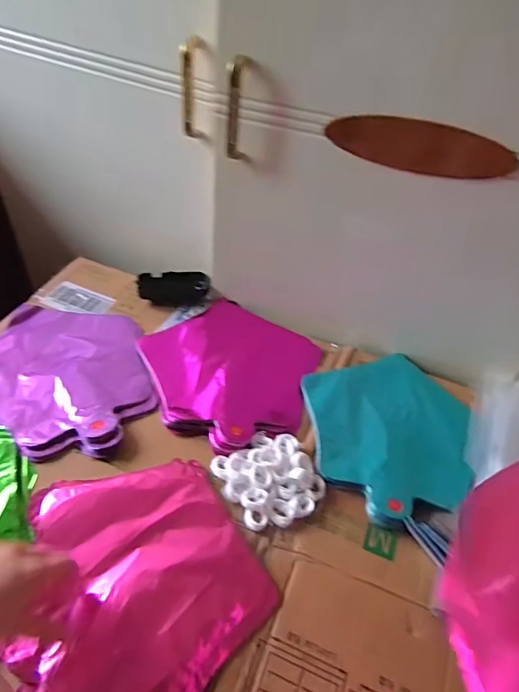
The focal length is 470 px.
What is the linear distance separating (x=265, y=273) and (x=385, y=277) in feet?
0.571

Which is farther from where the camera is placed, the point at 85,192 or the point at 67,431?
the point at 85,192

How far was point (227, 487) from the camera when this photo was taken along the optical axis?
1.683 ft

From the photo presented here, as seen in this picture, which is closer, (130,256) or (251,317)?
(251,317)

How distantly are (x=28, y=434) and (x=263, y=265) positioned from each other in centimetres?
40.2

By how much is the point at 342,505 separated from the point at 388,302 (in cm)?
32.8

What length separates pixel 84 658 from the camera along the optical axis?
1.224 ft

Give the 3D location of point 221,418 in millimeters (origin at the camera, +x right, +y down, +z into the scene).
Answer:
(-47, 91, 571)

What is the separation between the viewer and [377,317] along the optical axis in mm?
728

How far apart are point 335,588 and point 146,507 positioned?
21.4 centimetres

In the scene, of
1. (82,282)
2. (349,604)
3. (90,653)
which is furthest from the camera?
(82,282)

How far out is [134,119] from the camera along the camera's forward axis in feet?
2.866

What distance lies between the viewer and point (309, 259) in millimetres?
715

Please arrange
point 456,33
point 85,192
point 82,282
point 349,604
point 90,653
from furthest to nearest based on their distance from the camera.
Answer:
point 85,192 → point 82,282 → point 456,33 → point 349,604 → point 90,653

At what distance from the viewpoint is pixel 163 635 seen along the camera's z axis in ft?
1.289

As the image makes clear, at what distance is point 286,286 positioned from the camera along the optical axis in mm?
730

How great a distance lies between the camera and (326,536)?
19.44 inches

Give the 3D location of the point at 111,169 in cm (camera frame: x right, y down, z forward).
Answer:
(-27.7, -32.3, 90.4)

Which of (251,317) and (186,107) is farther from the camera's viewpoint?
(251,317)

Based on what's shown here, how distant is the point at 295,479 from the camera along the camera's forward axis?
51.1cm

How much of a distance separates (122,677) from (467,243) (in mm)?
638

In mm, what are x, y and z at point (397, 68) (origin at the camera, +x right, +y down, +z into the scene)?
(187, -374, 708)

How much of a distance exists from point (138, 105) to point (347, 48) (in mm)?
368
